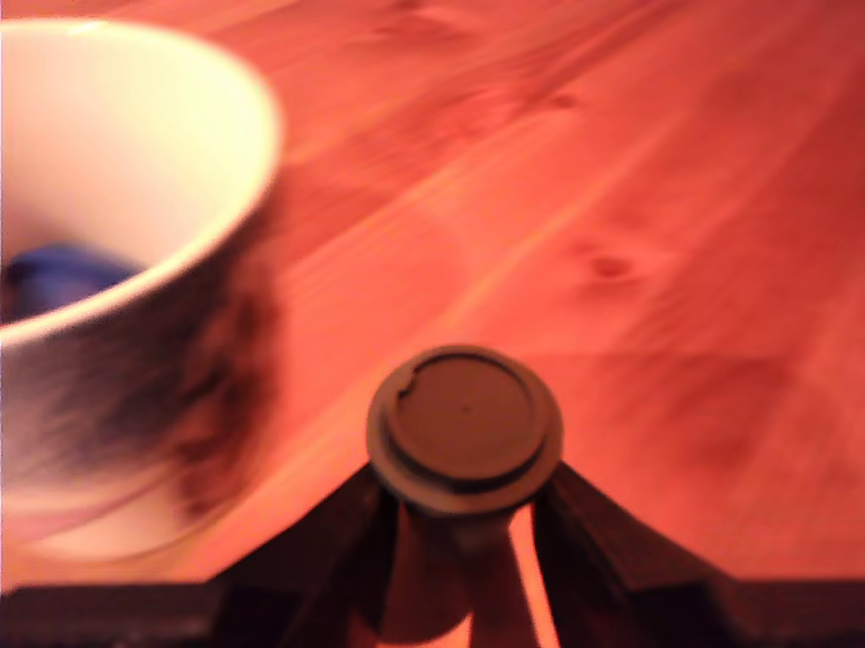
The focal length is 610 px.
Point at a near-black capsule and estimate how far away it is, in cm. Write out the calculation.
Position in the image: (462, 428)
Endpoints: (368, 432), (562, 432)
Size in the image = 562 - 368 = 194 px
True size ~ 3.3 cm
Depth = focal length * true size / size in the image = 610 * 3.3 / 194 = 10.4 cm
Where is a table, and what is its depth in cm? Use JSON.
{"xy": [648, 203], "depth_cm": 23.2}
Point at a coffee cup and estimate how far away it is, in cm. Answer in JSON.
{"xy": [129, 290], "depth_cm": 7.8}
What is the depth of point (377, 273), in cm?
19.7
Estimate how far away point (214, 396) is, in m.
0.108
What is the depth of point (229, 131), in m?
0.116
